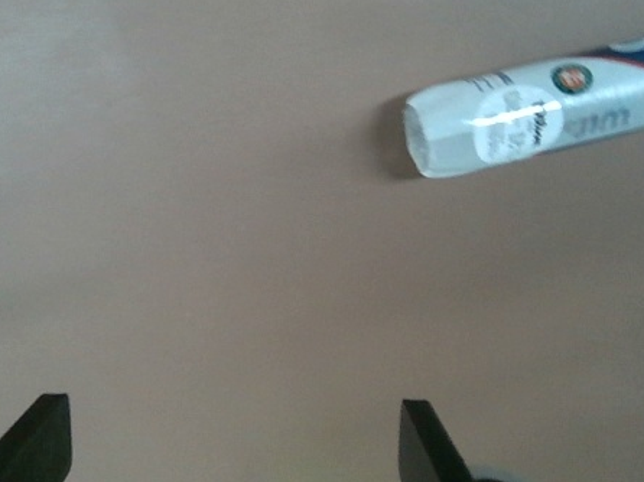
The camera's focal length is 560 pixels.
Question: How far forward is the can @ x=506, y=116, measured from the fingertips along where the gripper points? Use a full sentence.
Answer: Projected onto the approach axis, the distance from the fingertips to the can @ x=506, y=116 comes to 0.272 metres.

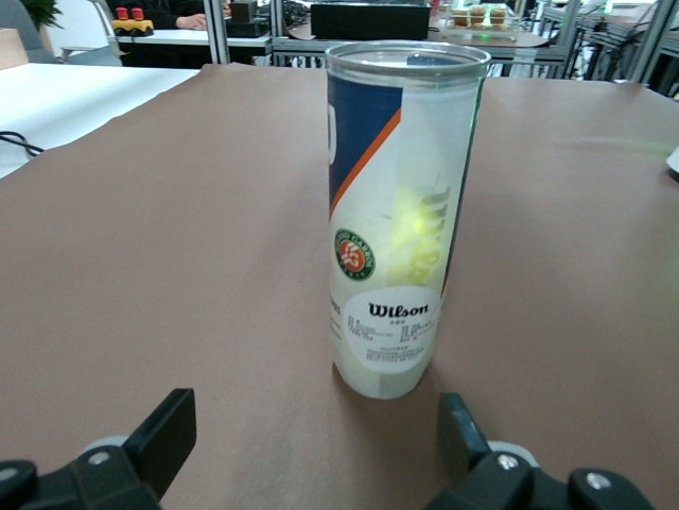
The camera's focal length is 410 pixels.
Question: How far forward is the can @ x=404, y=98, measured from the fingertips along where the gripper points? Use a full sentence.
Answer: Projected onto the approach axis, the distance from the fingertips to the can @ x=404, y=98 comes to 0.009 metres.

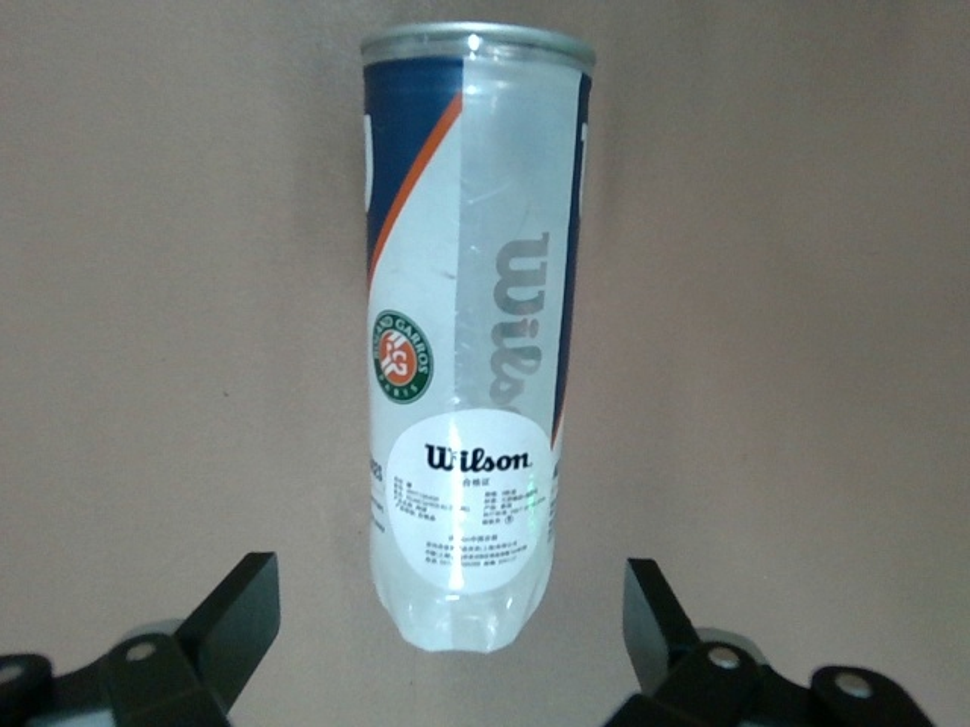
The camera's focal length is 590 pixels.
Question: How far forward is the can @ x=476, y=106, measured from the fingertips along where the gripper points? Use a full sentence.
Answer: Projected onto the approach axis, the distance from the fingertips to the can @ x=476, y=106 comes to 0.009 metres.

